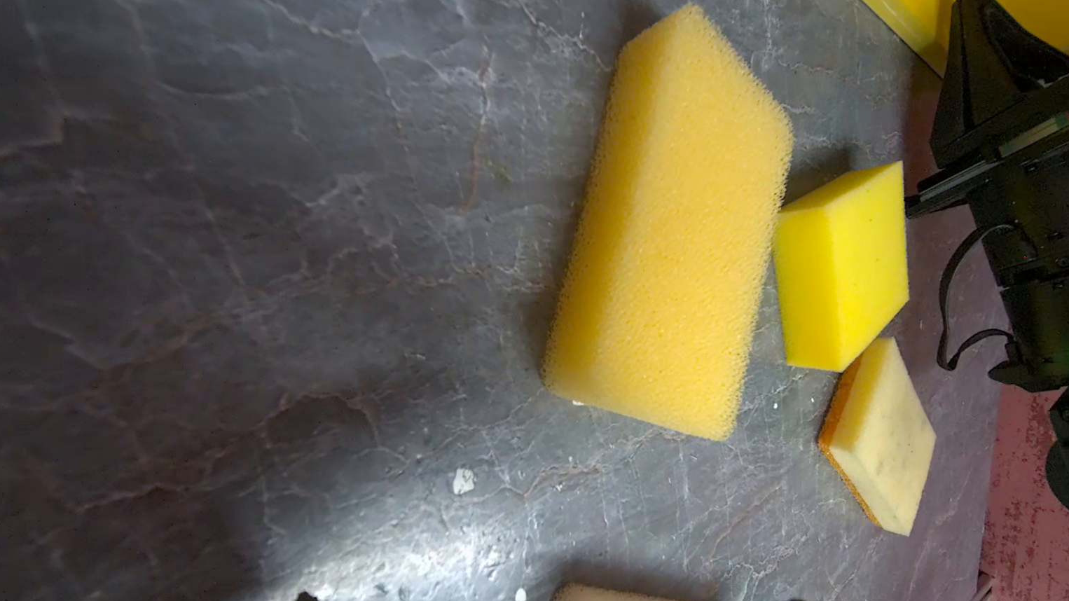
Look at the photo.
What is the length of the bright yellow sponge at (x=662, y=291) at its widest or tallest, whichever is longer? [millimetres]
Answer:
roughly 113 mm
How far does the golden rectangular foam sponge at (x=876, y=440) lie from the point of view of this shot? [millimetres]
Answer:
roughly 261 mm
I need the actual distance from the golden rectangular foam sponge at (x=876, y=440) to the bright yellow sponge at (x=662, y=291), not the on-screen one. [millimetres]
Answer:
roughly 200 mm
